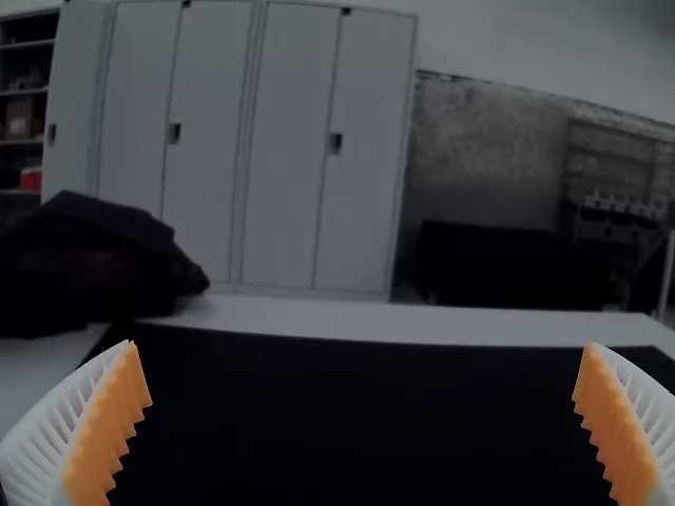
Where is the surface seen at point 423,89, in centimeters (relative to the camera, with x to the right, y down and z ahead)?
(39.3, -123.9, 396.5)

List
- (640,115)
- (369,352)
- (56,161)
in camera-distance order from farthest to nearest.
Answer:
1. (640,115)
2. (56,161)
3. (369,352)

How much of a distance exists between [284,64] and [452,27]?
4.478ft

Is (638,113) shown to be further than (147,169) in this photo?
Yes

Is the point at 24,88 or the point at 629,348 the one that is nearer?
the point at 629,348

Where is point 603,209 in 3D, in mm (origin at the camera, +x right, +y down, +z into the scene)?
(1796, -412, 4092)

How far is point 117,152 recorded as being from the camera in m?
3.31

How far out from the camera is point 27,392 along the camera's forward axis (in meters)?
0.59

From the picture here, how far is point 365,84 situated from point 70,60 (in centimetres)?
185.8

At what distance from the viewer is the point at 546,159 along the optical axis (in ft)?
13.81

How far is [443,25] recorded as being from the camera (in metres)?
3.87

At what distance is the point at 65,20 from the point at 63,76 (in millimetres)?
355

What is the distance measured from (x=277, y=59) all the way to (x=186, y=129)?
70.2 centimetres

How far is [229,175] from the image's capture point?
3.44 meters

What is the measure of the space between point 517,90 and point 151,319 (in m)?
3.73

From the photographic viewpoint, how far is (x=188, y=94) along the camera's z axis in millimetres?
3270

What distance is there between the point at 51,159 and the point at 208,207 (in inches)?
42.77

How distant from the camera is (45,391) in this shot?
2.003 ft

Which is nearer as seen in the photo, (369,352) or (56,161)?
(369,352)

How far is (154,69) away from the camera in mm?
3199

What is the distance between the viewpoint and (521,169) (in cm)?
420.5

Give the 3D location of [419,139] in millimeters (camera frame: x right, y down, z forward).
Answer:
(363, -879, 4056)

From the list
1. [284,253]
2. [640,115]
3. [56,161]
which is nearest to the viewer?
[56,161]
